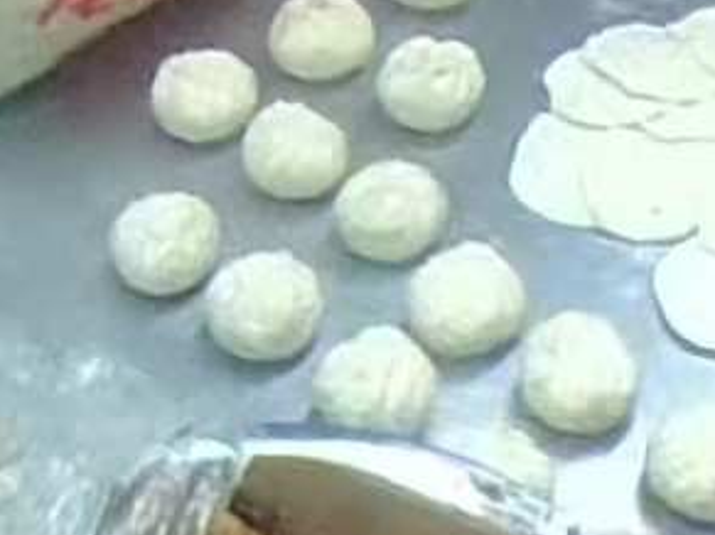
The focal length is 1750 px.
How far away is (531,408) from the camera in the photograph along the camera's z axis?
0.626 meters

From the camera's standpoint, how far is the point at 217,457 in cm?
48.8

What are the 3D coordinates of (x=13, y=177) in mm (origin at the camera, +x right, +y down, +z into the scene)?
(-139, -36, 707)

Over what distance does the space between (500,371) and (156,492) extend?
0.197 metres

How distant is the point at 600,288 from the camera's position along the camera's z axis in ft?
2.203

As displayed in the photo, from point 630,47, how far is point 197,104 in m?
0.189

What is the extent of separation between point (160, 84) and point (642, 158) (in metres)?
0.200

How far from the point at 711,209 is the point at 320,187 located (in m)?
0.155

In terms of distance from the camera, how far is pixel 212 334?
65.6 cm

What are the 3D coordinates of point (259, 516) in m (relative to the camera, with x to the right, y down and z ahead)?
(-0.029, 0.073, 0.512)

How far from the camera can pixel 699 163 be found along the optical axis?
703 millimetres

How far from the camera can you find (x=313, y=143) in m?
0.699

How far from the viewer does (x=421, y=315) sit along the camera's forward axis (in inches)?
25.47

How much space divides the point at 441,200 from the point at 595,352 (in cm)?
9.2

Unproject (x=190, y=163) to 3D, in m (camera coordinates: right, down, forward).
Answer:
(-0.068, -0.042, 0.709)

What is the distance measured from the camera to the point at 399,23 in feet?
2.540

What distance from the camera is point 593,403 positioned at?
0.617 m
